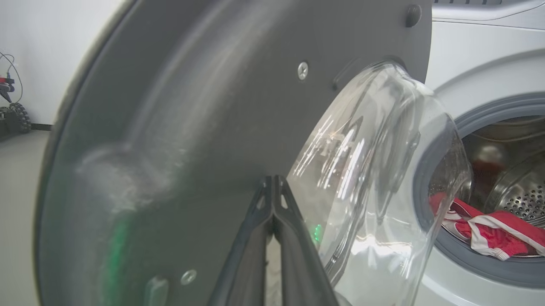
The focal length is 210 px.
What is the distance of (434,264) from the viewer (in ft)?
1.393

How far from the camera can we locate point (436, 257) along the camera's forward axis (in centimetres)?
41.9

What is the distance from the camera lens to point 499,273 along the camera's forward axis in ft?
1.165

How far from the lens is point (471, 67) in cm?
30.4

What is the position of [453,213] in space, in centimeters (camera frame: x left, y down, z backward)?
(-41.2, 14.8, -45.8)

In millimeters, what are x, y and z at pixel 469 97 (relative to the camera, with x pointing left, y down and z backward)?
(-326, -84, -330)

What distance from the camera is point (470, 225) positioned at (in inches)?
17.06

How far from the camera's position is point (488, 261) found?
1.251 ft

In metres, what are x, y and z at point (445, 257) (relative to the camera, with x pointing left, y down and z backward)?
(-0.354, 0.224, -0.410)

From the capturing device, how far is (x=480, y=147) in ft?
1.759

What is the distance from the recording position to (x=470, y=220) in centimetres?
43.5

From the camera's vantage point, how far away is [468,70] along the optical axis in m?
0.307
